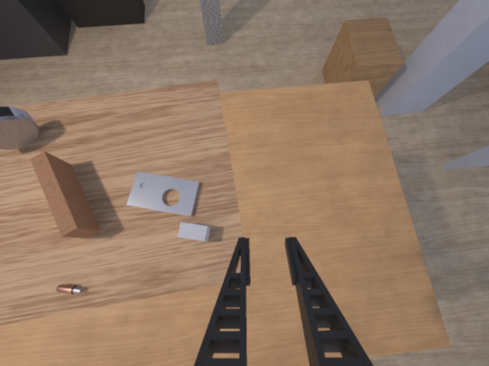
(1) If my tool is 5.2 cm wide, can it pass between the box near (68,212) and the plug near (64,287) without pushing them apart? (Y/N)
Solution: Y.
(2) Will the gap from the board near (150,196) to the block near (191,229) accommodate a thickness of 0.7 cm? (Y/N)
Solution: Y.
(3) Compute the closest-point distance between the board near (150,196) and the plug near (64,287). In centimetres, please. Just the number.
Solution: 15.7
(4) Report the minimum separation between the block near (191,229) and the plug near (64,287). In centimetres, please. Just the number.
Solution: 18.6
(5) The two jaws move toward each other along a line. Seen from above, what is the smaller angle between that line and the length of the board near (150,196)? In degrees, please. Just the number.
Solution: 10
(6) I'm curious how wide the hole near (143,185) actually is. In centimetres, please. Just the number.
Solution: 1.2
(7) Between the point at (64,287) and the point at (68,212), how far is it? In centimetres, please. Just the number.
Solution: 13.3
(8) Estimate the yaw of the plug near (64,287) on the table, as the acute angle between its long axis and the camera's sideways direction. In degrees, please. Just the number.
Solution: 7
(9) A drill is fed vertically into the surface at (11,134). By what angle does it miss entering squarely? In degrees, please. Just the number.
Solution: 90
